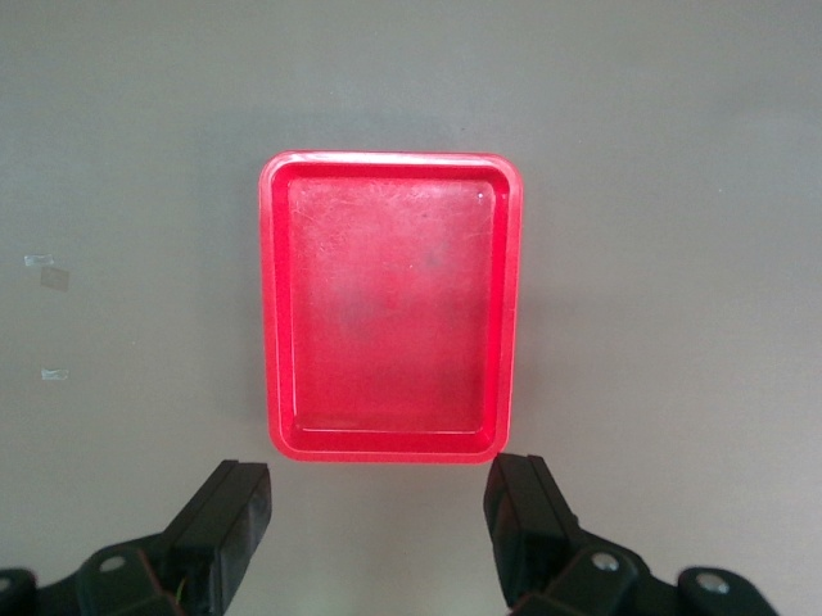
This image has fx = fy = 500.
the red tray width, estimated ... 0.262 metres.
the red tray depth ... 0.534 metres.
